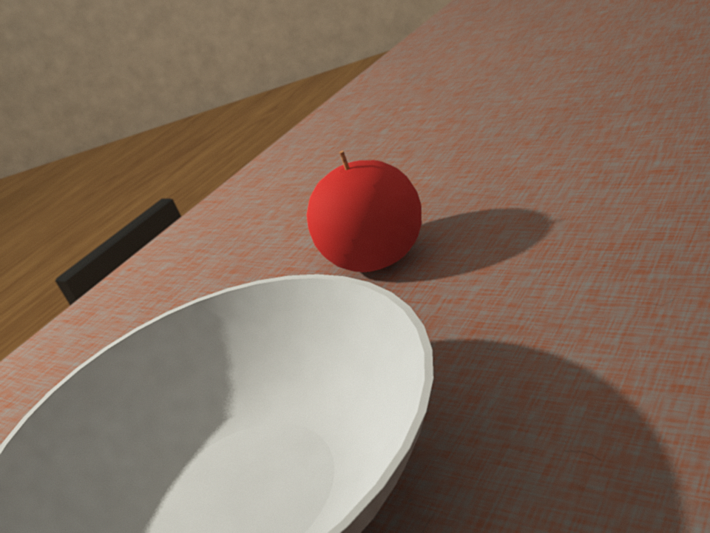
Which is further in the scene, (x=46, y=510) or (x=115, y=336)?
(x=115, y=336)

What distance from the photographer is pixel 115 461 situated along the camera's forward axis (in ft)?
1.06

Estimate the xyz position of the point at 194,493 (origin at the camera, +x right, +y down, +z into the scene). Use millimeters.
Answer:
(-65, 92, 306)

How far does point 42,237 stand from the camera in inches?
102.53

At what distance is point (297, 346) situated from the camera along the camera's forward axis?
1.116ft

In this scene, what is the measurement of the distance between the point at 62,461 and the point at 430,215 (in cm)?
24.5

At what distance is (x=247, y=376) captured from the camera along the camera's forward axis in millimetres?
345

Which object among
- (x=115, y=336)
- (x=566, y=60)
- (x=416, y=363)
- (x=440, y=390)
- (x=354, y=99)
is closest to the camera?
(x=416, y=363)

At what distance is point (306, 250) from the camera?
1.535 ft

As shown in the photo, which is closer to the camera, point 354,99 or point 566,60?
point 566,60

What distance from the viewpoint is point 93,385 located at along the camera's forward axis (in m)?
0.34

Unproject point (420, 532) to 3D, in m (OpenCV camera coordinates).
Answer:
(0.022, 0.091, 0.258)

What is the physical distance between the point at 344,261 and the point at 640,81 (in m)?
0.27

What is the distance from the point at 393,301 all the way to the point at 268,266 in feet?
0.60

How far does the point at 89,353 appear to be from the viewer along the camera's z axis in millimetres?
445

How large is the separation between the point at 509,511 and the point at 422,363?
0.06 m

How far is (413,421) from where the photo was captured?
0.24 meters

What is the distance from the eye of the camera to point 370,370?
1.015 feet

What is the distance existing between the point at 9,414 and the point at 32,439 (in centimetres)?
12.1

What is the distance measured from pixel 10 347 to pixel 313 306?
183.5 centimetres

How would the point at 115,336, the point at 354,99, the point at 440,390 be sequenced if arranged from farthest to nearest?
the point at 354,99 > the point at 115,336 > the point at 440,390

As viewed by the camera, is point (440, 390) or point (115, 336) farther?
point (115, 336)

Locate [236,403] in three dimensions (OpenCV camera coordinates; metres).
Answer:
(-0.054, 0.062, 0.341)
